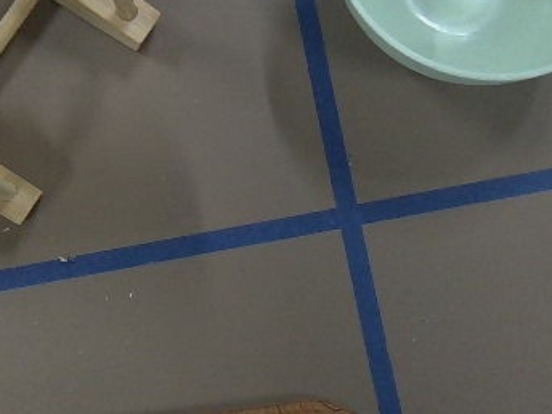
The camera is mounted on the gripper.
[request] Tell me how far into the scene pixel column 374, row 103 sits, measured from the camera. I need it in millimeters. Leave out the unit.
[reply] 363
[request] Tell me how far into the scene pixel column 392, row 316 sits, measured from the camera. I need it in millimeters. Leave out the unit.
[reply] 352
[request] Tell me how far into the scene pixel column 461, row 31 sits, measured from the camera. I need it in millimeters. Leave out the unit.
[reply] 358
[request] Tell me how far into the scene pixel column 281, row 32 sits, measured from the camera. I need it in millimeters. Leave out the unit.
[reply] 366
